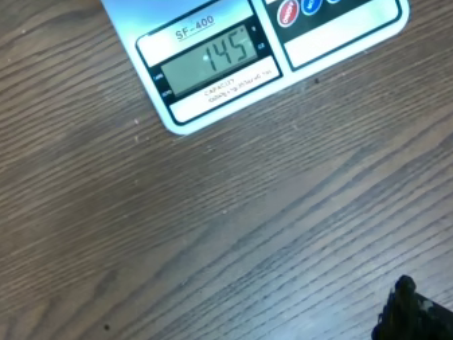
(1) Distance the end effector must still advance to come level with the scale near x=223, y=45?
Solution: 17.9 centimeters
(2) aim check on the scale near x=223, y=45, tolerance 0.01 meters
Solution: no
